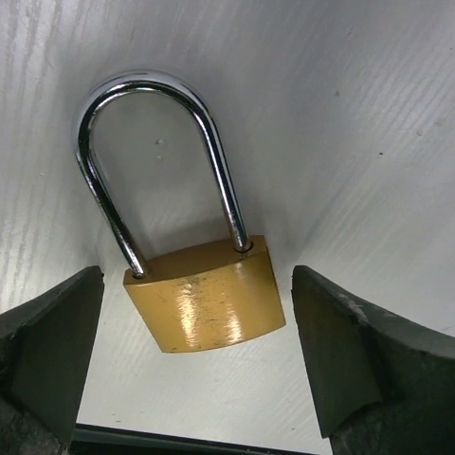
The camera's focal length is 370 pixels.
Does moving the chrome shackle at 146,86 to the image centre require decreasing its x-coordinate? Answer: No.
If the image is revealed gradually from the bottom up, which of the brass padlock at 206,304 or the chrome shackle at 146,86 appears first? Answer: The brass padlock.
